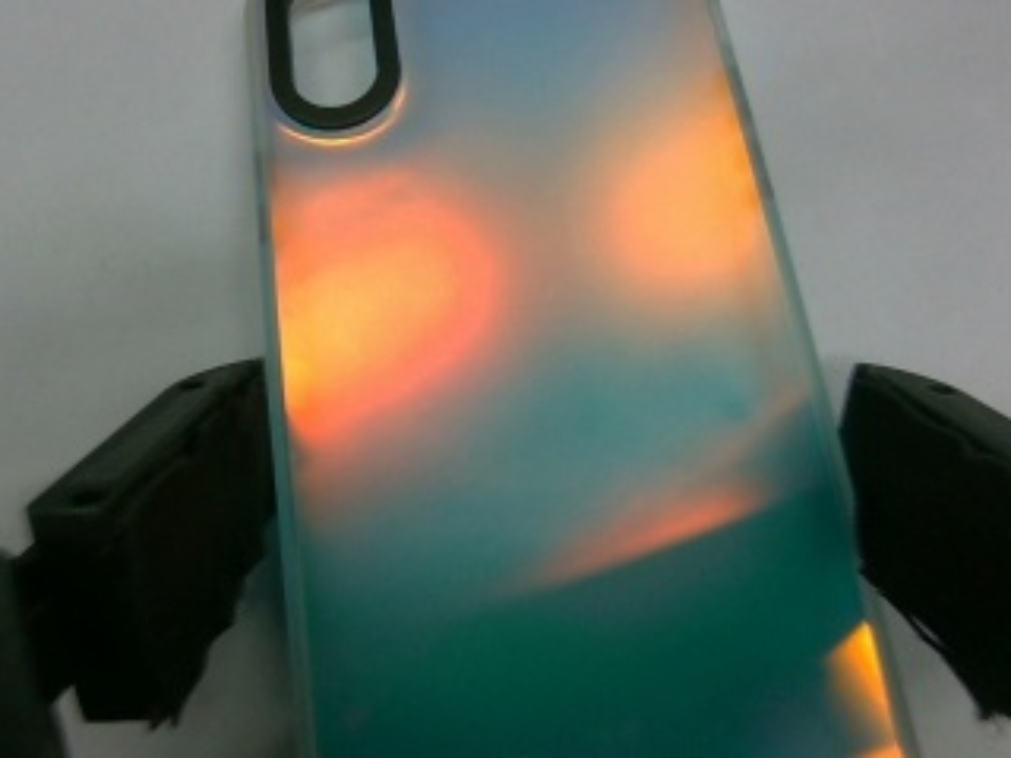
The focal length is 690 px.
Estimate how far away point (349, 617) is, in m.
0.083
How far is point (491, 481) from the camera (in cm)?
8.5
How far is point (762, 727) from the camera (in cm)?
7.8
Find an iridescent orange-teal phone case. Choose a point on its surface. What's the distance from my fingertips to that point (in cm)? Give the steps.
Where the fingertips would meet: pixel (548, 425), depth ≈ 11.4 cm
Iridescent orange-teal phone case: pixel (532, 317), depth ≈ 8.9 cm
Ahead = object depth - fingertip depth = 8.9 - 11.4 = -2.5 cm
Right of the fingertips ≈ -0.4 cm
Down from the fingertips ≈ -1.6 cm
Straight-line distance = √(ahead² + right² + down²) = √((-2.5)² + (-0.4)² + (-1.6)²) = 3.0 cm
